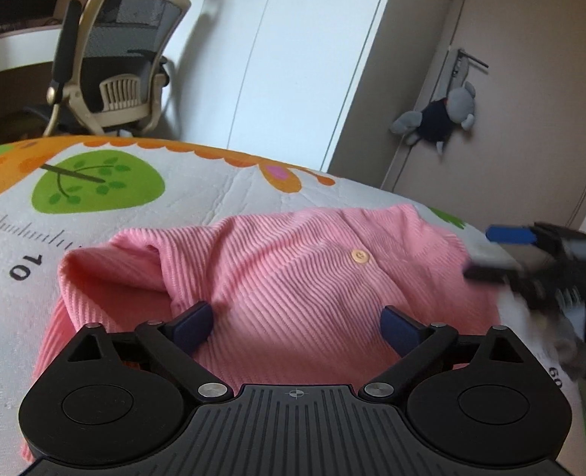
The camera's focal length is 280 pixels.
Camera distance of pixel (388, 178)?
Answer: 115.0 centimetres
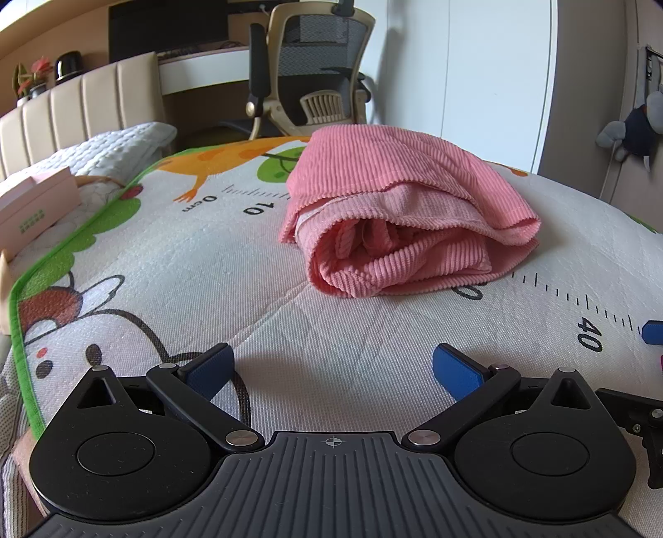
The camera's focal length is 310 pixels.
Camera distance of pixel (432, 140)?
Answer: 27.6 centimetres
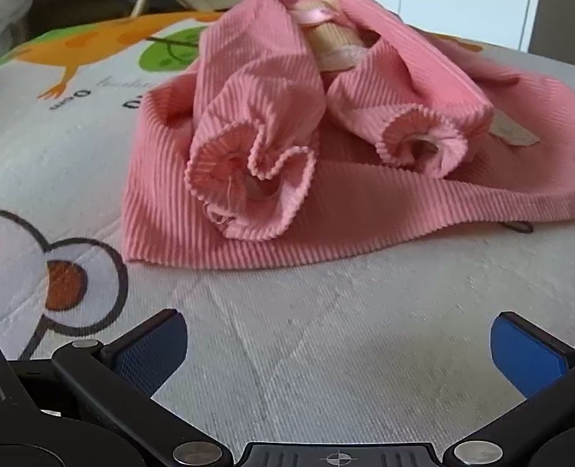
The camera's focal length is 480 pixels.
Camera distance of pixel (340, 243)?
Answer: 24.0 centimetres
